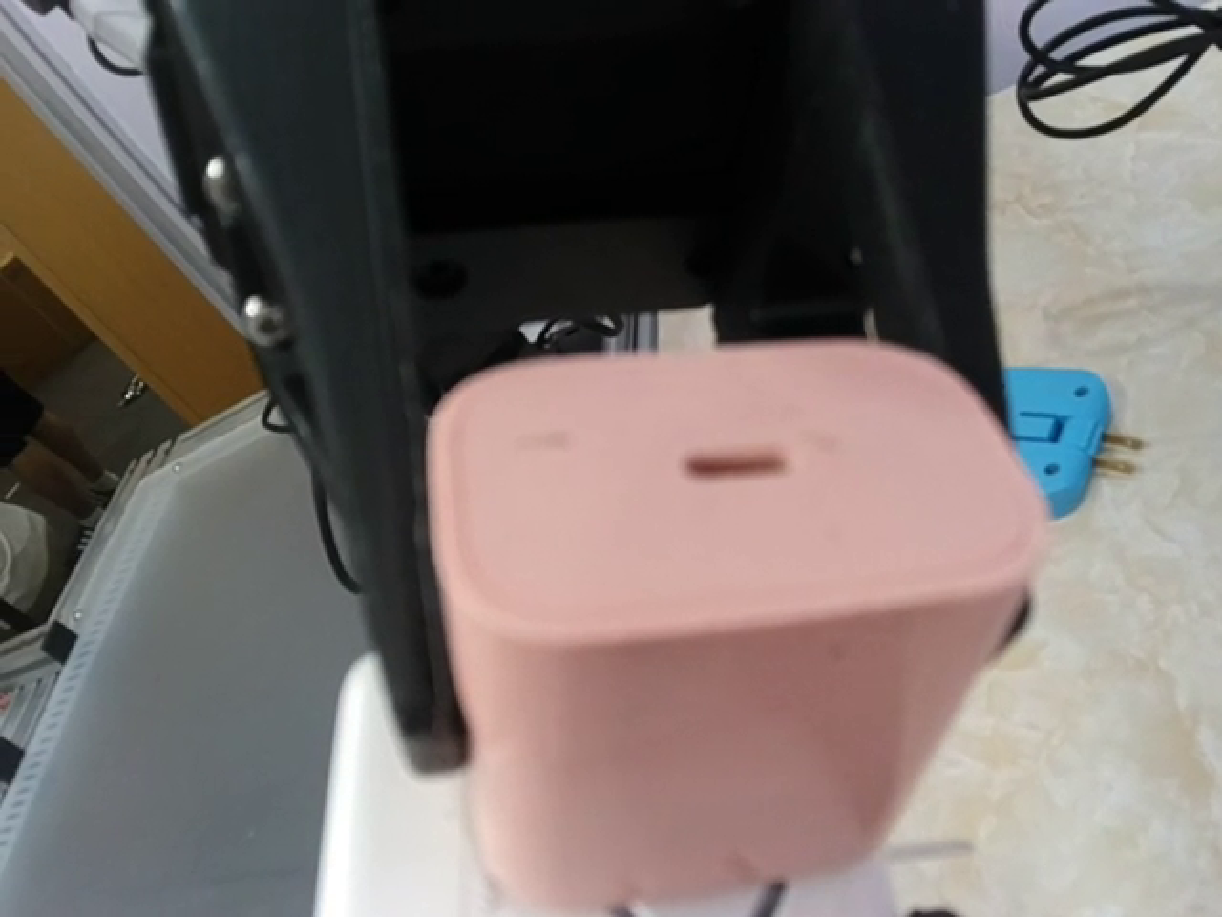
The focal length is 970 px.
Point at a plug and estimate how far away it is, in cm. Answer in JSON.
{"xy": [736, 574], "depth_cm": 5.7}
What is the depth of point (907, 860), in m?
0.295
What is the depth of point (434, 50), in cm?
9.5
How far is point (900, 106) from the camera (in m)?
0.084
